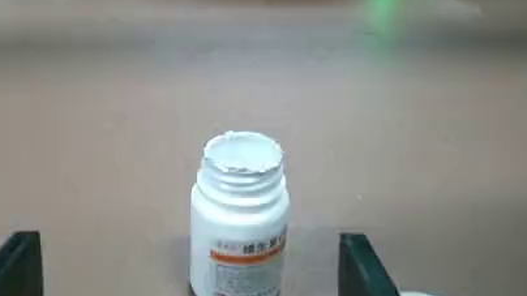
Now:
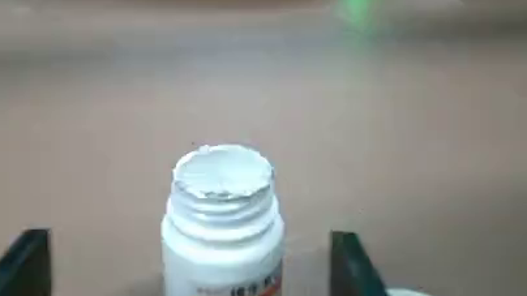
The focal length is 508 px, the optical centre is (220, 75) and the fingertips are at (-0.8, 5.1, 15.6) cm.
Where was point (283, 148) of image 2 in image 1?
[297, 139]
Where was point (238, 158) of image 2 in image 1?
[256, 143]
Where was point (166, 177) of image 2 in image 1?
[194, 156]
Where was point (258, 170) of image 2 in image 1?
[272, 153]
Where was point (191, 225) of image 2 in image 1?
[215, 192]
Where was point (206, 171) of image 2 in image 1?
[230, 151]
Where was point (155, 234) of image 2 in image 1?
[181, 203]
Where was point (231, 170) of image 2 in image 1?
[250, 152]
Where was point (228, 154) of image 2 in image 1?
[249, 139]
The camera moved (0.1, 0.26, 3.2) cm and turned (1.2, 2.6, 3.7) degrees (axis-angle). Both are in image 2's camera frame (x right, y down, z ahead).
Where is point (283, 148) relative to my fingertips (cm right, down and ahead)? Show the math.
Match in image 1: (297, 139)
Lens distortion: small
Corrected for the turn = (297, 139) rotated by (-1.2, -2.6, -3.7) degrees = (278, 145)
Parallax in x = 278 − 283 = -5 px, too small to triangulate
Estimated depth ≈ 26.1 cm
Right of the camera = (x − centre x) × depth ÷ focal length = (283 − 220) × 26.1 ÷ 508 = 3.2 cm
Down from the camera = (y − centre y) × depth ÷ focal length = (148 − 75) × 26.1 ÷ 508 = 3.8 cm
Offset = (right, down, depth) − fingertips = (3.2, 3.8, 26.1) − (-0.8, 5.1, 15.6) = (4.0, -1.3, 10.5) cm
Between the fingers? no
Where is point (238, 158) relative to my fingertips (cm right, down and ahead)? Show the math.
Match in image 1: (256, 143)
Lens distortion: small
Corrected for the turn = (256, 143) rotated by (-1.2, -2.6, -3.7) degrees = (238, 152)
Parallax in y = 152 − 158 = -6 px, too small to triangulate
Estimated depth ≈ 14.1 cm
Right of the camera = (x − centre x) × depth ÷ focal length = (238 − 220) × 14.1 ÷ 508 = 0.5 cm
Down from the camera = (y − centre y) × depth ÷ focal length = (158 − 75) × 14.1 ÷ 508 = 2.3 cm
Offset = (right, down, depth) − fingertips = (0.5, 2.3, 14.1) − (-0.8, 5.1, 15.6) = (1.3, -2.8, -1.5) cm
Between the fingers? no
